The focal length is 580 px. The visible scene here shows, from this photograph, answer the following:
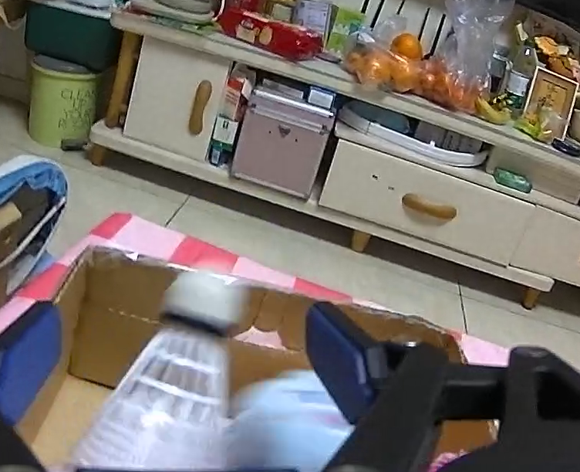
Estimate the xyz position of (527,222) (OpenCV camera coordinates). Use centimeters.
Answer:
(61.8, -2.1, 140.7)

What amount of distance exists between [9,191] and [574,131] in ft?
4.732

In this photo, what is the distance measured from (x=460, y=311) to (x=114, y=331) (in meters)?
1.235

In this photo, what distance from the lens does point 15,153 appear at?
1461mm

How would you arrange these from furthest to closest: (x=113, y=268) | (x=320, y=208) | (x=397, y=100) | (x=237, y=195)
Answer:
(x=237, y=195)
(x=320, y=208)
(x=397, y=100)
(x=113, y=268)

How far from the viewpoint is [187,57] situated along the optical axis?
4.467 ft

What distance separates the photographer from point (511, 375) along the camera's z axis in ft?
0.307

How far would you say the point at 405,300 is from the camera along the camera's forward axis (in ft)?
4.612

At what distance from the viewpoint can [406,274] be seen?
150.3 centimetres

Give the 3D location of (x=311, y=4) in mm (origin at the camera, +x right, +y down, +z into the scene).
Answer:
(70, -590, 1404)

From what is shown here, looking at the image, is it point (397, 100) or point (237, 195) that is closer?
point (397, 100)

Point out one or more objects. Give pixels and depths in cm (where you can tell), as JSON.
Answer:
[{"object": "open cardboard box", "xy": [113, 293], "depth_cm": 30.1}, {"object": "white shuttlecock", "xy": [175, 394]}, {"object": "TV cabinet", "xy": [406, 178], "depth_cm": 139.1}]

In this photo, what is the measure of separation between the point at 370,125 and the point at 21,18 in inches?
40.15

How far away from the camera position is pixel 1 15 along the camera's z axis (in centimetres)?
131.6

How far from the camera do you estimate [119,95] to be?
57.05 inches

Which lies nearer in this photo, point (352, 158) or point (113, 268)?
point (113, 268)

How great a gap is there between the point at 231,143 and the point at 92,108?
438mm

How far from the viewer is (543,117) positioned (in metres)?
1.382
